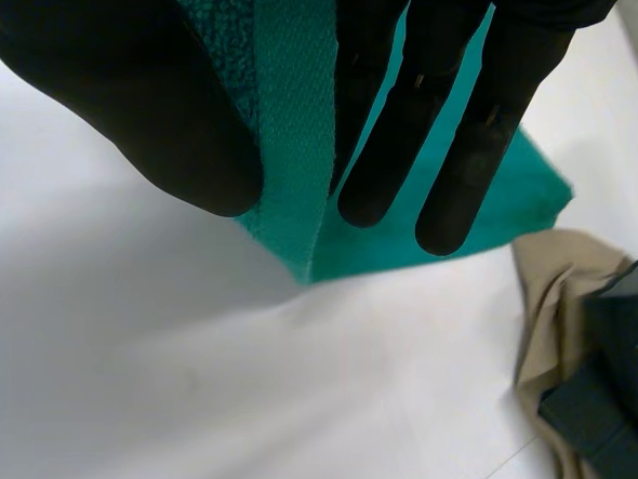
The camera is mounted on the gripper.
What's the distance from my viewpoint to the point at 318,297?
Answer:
0.227 metres
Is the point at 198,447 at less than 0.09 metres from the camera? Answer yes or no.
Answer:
No
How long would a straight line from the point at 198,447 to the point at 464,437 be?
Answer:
0.161 metres
